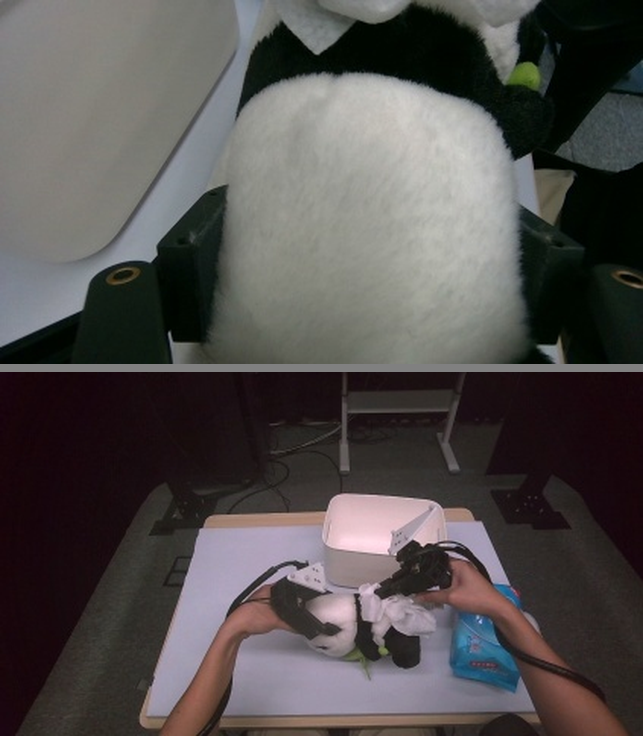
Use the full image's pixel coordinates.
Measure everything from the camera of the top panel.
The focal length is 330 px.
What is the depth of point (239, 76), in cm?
29.7
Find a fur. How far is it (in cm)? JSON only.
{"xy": [371, 211], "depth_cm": 7.4}
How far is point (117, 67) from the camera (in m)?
0.18
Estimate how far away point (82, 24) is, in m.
0.15
